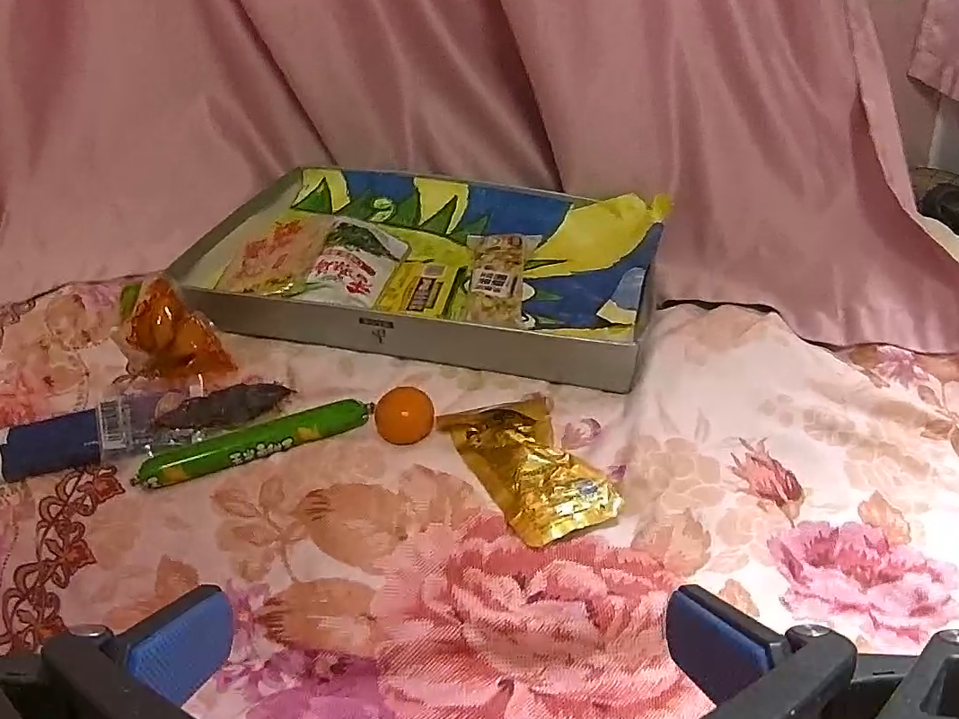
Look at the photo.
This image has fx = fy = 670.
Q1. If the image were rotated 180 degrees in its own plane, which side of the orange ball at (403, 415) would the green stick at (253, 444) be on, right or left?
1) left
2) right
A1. 2)

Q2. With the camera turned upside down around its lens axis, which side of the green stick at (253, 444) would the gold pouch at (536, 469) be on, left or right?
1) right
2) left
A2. 2)

